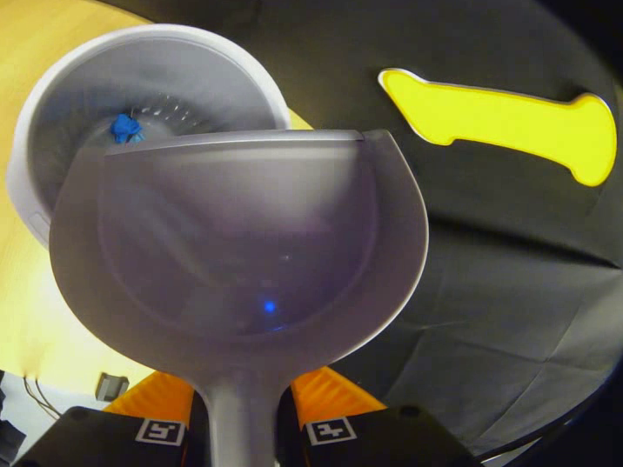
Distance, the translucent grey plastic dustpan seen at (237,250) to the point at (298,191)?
0.054 meters.
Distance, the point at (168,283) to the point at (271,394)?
0.091 meters.
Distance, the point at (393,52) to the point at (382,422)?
0.228 meters.
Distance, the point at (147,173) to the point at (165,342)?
0.114 meters.
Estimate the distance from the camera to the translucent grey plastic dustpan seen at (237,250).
0.155 meters.
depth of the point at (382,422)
0.070 meters.
